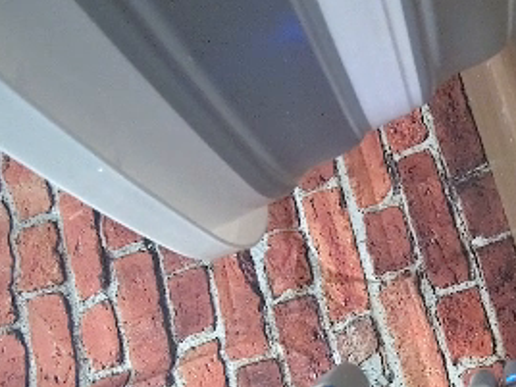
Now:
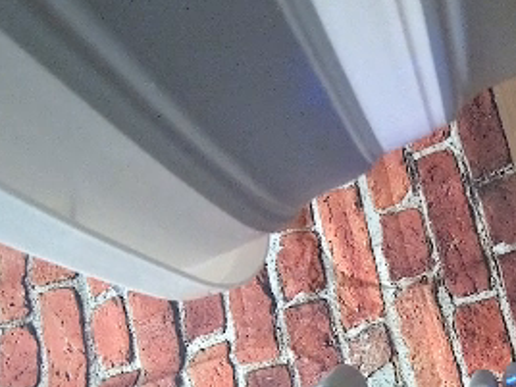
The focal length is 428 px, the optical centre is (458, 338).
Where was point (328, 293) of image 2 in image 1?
[315, 289]
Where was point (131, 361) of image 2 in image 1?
[122, 362]
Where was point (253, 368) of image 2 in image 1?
[243, 364]
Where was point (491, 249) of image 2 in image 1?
[470, 242]
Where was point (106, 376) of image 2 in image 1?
[96, 378]
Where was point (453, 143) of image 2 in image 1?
[431, 145]
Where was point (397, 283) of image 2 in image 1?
[382, 278]
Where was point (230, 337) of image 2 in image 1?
[220, 335]
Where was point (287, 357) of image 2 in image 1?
[277, 351]
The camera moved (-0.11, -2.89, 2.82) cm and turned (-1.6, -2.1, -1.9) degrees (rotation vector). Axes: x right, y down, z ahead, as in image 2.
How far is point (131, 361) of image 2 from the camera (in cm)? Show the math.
Same point in image 1: (122, 362)
Lens distortion: small
Corrected for the turn = (122, 362) rotated by (1.6, 2.1, 1.9) degrees = (147, 339)
Disparity in y = 339 - 361 = -22 px
Pixels from centre = 339 - 338 = 1 px
Depth = (focal length * move down - pixels from centre * move ahead) / disparity = (428 * (-2.89) - 1 * 2.82) / (-22) = (-1236.92 - 2.82) / (-22) = -1239.74 / (-22) = 56.4 cm
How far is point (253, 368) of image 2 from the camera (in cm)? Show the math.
Same point in image 1: (243, 364)
Lens distortion: small
Corrected for the turn = (243, 364) rotated by (1.6, 2.1, 1.9) degrees = (262, 345)
Disparity in y = 345 - 368 = -23 px
Pixels from centre = 345 - 338 = 7 px
Depth = (focal length * move down - pixels from centre * move ahead) / disparity = (428 * (-2.89) - 7 * 2.82) / (-23) = (-1236.92 - 19.74) / (-23) = -1256.66 / (-23) = 54.6 cm
